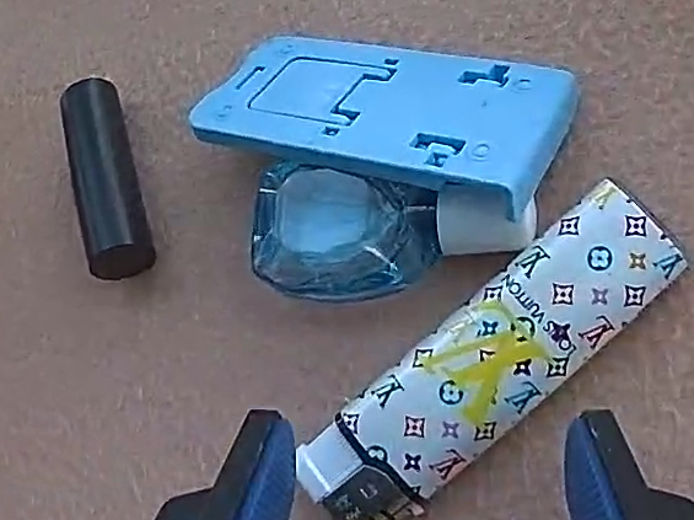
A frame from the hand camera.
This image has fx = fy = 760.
Suppose the image is mirrored so that its top and bottom trade places. Is the black cylinder located at (119, 248) then on the left or right side?
=> Left.
With the origin at the patterned lighter located at (584, 282) and x increasing to the left in the image, is the black cylinder located at (119, 248)'s x coordinate negative or positive?
=> Positive.
Suppose you stand behind the camera facing the same way. Which shoulder, left or right, is the patterned lighter located at (584, 282) farther from?
=> Left.
